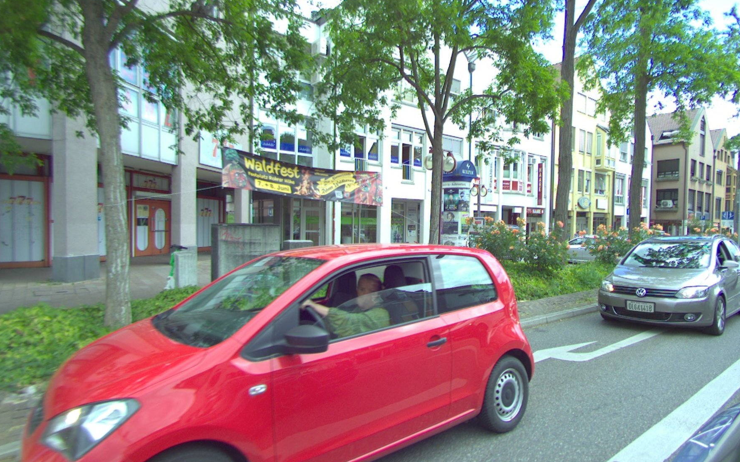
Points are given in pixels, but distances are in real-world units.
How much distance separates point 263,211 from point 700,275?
26.8 m

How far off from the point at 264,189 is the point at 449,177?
10612 mm

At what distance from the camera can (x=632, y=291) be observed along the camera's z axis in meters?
6.90

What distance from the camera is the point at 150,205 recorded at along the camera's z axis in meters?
16.7

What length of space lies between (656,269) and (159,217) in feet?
55.9

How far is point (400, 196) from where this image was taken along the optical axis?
2276cm

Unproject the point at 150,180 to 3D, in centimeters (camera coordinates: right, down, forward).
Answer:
(-883, -196, 1672)

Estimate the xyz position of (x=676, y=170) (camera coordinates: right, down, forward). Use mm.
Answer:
(34787, -6571, 47520)

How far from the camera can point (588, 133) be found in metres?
36.1

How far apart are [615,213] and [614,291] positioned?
124ft

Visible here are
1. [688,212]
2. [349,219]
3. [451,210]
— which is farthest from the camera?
[688,212]

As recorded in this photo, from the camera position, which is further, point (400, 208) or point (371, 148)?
point (400, 208)

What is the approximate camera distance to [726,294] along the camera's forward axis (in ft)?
21.6

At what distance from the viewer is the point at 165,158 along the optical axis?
13223 mm

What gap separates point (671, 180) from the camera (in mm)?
47564

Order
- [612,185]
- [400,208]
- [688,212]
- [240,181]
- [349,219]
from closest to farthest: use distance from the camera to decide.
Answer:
[240,181], [349,219], [400,208], [612,185], [688,212]

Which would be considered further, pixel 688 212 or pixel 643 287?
pixel 688 212

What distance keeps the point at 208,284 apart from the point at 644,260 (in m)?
7.95

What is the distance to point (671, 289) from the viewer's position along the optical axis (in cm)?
660

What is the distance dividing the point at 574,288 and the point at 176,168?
488 inches

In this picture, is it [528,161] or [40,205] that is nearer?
[40,205]

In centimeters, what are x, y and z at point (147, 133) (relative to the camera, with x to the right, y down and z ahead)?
(-669, -281, 1251)

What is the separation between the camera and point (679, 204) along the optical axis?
47048mm
